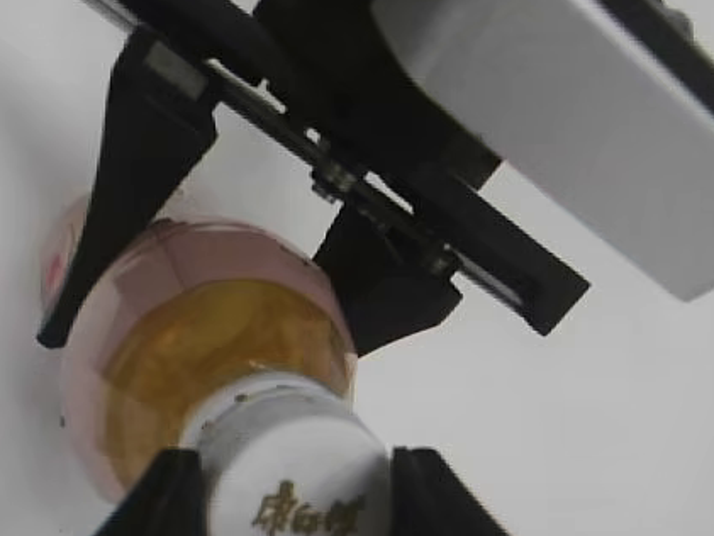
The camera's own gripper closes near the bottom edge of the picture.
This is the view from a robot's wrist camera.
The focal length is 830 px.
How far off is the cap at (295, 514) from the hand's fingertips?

around 8 millimetres

